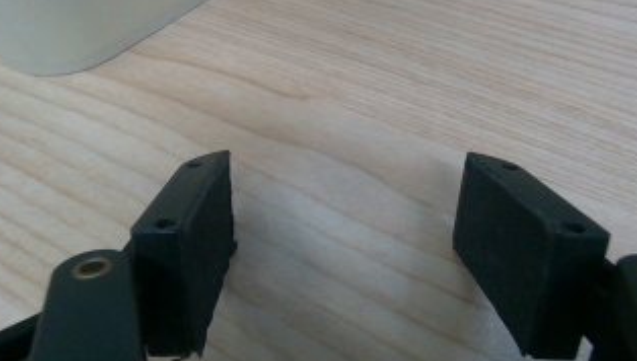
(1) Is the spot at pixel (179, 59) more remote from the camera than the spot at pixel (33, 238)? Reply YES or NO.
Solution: YES
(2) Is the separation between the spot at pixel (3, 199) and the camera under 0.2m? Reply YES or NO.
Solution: YES
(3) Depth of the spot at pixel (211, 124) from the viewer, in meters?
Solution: ~0.124m
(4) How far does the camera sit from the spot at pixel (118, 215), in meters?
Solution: ~0.110m
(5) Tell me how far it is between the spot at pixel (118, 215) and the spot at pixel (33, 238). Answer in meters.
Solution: ~0.021m
